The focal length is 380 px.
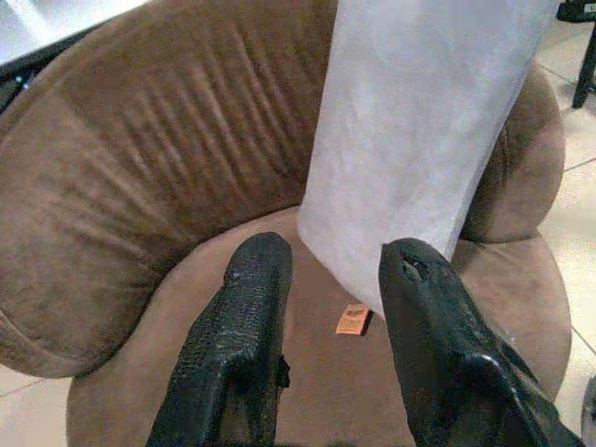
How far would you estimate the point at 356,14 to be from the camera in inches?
14.89

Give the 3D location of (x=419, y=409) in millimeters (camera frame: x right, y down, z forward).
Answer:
(23, 36, 73)

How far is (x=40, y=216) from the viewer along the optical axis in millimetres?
536

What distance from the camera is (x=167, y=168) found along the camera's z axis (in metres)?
0.622

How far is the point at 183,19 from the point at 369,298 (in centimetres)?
48.6

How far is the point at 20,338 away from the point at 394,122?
55.1cm

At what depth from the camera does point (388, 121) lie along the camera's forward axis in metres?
0.383

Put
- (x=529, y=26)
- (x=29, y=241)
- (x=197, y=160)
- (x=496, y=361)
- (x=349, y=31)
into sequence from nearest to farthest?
1. (x=496, y=361)
2. (x=529, y=26)
3. (x=349, y=31)
4. (x=29, y=241)
5. (x=197, y=160)

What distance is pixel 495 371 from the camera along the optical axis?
0.058 m

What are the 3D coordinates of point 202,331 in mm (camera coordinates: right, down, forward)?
(-17, 19, 66)

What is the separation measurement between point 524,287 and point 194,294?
0.493 metres

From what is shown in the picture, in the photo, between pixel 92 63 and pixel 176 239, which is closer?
pixel 92 63

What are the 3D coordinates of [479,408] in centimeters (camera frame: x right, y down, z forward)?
(2.8, 2.9, 6.0)

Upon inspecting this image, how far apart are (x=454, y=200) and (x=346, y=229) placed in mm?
135

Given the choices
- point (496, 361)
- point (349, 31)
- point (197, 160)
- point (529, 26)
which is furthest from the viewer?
point (197, 160)

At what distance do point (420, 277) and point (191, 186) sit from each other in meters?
0.610

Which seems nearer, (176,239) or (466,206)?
(466,206)

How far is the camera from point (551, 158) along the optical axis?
443mm

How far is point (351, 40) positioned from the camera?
0.393 m

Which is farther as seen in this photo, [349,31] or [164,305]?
[164,305]

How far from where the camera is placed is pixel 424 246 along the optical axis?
0.089 metres

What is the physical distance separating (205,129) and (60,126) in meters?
0.210

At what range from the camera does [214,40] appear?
0.567m
